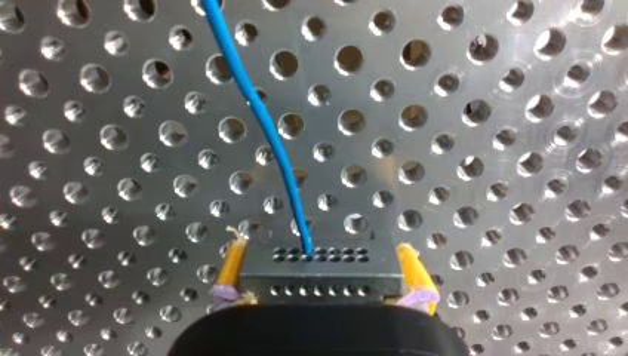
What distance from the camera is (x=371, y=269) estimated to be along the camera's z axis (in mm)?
109

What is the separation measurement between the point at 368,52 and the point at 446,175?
5.2cm

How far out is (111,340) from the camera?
0.198 meters

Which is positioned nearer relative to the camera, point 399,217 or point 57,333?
point 399,217

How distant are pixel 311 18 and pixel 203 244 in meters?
0.092

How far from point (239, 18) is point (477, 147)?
0.087 meters

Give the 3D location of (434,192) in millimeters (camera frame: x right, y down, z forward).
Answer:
(44, 1, 164)

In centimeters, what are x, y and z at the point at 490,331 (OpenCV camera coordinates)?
(7.5, 6.1, 19.3)

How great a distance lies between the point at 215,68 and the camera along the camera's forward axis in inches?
5.57

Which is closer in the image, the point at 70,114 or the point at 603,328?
the point at 70,114

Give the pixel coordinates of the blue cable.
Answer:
[262,117]

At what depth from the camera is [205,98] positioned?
0.474 feet

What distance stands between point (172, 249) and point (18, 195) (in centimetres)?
5.8

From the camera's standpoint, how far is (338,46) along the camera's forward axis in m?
0.136

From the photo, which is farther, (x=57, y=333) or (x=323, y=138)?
(x=57, y=333)

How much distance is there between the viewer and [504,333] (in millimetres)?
196

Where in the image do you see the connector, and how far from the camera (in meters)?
[322, 276], 0.107 meters

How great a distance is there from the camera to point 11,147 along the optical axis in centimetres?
15.6

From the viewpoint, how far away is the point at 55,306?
189mm
